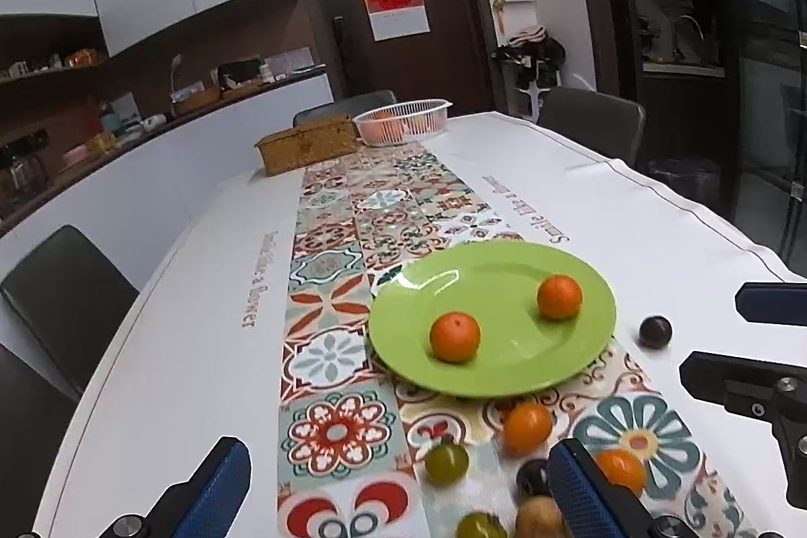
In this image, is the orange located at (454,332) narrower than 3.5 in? yes
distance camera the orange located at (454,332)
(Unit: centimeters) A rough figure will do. about 31 cm
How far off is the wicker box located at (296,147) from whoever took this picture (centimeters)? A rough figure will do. about 98 cm
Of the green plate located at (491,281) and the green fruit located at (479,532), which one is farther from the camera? the green plate
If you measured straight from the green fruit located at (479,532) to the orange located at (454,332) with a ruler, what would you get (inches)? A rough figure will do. about 6 in
